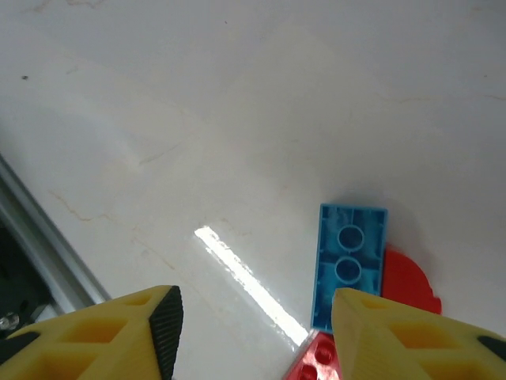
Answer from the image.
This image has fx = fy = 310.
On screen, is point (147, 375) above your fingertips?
No.

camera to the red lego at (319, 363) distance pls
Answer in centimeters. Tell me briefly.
The depth is 15.6 cm.

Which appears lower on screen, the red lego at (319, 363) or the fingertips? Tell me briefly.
In the picture, the red lego at (319, 363) appears lower than the fingertips.

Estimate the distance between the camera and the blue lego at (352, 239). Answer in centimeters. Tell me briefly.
Approximately 15.3 cm.

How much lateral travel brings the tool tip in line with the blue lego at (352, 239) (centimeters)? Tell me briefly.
Probably 4.8 cm to the right.

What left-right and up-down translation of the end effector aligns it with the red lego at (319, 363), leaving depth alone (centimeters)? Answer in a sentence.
The move is 3.2 cm to the right and 7.6 cm down.

